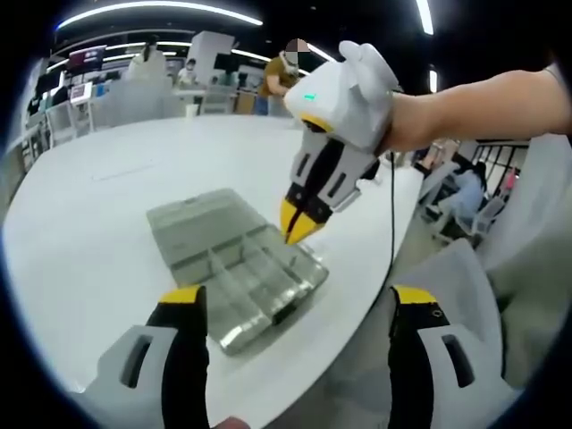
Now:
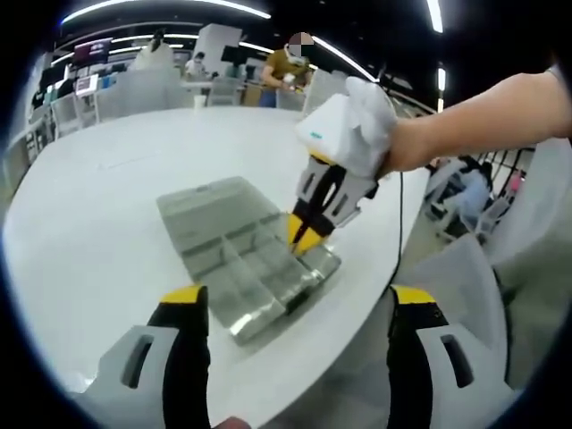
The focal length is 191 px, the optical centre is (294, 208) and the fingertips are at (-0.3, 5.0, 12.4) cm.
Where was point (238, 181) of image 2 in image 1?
[226, 193]
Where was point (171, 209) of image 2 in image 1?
[161, 221]
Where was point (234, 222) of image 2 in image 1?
[222, 234]
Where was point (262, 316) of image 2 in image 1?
[252, 328]
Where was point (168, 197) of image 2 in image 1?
[158, 210]
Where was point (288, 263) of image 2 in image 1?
[275, 274]
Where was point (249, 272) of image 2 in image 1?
[237, 284]
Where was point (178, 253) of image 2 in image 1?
[167, 265]
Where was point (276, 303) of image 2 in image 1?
[263, 316]
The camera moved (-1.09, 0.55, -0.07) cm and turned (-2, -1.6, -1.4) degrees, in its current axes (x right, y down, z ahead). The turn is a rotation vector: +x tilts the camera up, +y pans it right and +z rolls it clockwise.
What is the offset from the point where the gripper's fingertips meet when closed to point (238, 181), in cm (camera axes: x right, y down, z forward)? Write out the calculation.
In image 1: (226, 193)
Lens distortion: small
Corrected for the turn = (226, 193) rotated by (2, 1.6, 1.4) degrees = (232, 185)
Shift in x = 232 − 238 = -6 px, too small to triangulate
Depth by eye ≈ 33.5 cm
Right of the camera ≈ -10.3 cm
Down from the camera ≈ -4.8 cm
Offset = (right, down, depth) − fingertips = (-10.3, -4.8, 33.5) − (-0.3, 5.0, 12.4) = (-10.0, -9.8, 21.1) cm
Would closing now pinch that exact spot? no
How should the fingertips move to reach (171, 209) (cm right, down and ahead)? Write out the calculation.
In image 1: (161, 221)
Lens distortion: too large to triangulate
Depth by eye ≈ 24.1 cm
Right of the camera ≈ -18.4 cm
Down from the camera ≈ 0.2 cm
Offset = (right, down, depth) − fingertips = (-18.4, 0.2, 24.1) − (-0.3, 5.0, 12.4) = (-18.1, -4.8, 11.7) cm
Would closing now pinch that exact spot? no
